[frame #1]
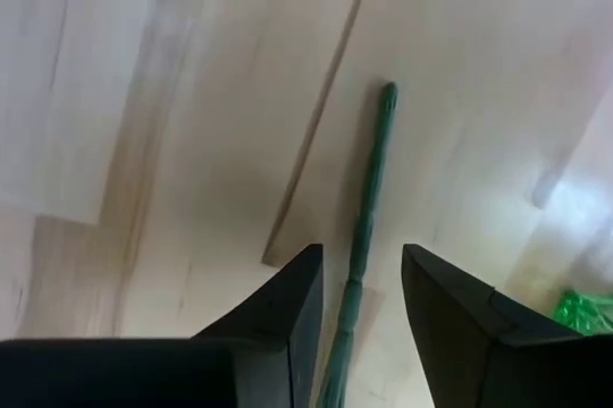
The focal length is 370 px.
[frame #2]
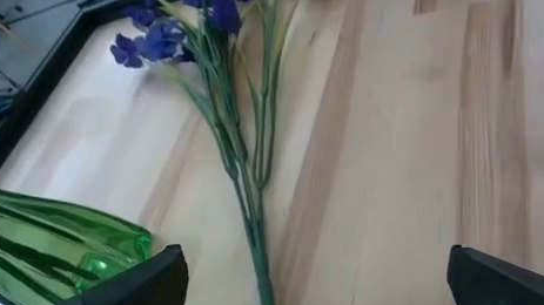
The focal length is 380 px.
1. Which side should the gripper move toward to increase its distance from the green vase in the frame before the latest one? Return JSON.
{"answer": "left"}
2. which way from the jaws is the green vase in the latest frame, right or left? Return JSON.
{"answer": "left"}
